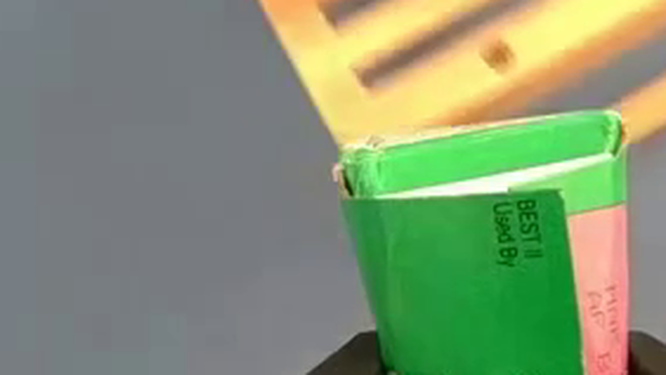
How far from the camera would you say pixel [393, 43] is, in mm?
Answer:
It's about 252 mm away.
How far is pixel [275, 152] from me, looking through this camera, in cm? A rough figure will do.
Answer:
The depth is 44 cm.
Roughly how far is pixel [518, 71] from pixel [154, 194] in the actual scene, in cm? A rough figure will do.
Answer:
The distance is about 26 cm.
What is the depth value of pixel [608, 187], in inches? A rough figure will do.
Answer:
Estimated at 3 in.
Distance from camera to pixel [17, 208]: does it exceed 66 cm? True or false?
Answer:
false
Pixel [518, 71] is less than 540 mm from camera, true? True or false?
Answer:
true
